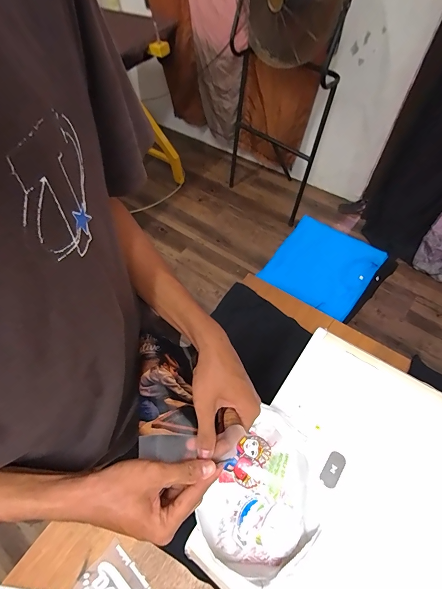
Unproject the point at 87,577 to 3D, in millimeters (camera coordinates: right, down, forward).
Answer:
(-231, 489, 524)

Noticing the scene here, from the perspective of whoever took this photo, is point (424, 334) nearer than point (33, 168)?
No

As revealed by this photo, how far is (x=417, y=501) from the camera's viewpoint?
43.2cm

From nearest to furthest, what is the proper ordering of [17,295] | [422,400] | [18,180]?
1. [18,180]
2. [17,295]
3. [422,400]

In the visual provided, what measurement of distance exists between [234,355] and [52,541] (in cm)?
54.2

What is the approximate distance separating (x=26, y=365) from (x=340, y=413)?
44.2cm

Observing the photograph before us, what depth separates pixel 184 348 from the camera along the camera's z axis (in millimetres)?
434

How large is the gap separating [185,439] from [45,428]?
0.148 m

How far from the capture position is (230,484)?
0.438 meters

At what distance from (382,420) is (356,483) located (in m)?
0.104

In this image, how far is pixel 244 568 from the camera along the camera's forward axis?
0.386 meters

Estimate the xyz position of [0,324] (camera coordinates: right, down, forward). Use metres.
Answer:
(-0.152, 0.021, 0.208)

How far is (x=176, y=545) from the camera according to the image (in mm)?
506

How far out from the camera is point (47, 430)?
0.301 m

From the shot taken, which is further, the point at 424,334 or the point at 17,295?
the point at 424,334

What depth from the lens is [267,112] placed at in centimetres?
174.5

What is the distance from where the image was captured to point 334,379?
514 mm

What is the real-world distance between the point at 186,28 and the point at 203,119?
1.609 ft

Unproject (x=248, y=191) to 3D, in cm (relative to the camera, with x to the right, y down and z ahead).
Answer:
(19.5, -73.9, 215.0)

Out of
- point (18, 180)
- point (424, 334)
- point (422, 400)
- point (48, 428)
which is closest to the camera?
point (18, 180)

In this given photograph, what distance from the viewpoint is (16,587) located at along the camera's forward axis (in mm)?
523

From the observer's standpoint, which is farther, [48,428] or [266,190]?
[266,190]

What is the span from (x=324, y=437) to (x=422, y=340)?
1.369 m
